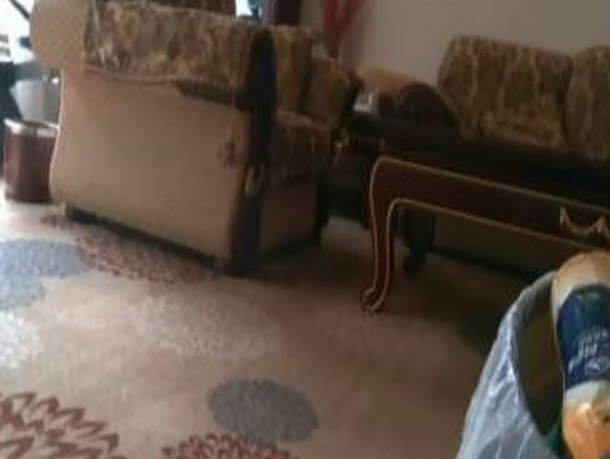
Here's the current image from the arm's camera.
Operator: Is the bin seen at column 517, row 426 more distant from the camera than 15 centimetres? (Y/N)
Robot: Y
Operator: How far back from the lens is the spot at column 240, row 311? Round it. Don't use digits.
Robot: one hundred seventy centimetres
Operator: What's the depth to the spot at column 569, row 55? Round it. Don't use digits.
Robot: three hundred thirty-four centimetres
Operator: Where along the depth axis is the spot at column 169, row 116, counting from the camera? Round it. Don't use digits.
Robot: one hundred ninety-nine centimetres
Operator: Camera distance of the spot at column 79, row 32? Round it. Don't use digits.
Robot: one hundred ninety-six centimetres
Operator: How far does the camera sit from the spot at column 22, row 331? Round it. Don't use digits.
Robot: one hundred twenty-nine centimetres
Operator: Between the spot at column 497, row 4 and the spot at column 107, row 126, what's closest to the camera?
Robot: the spot at column 107, row 126
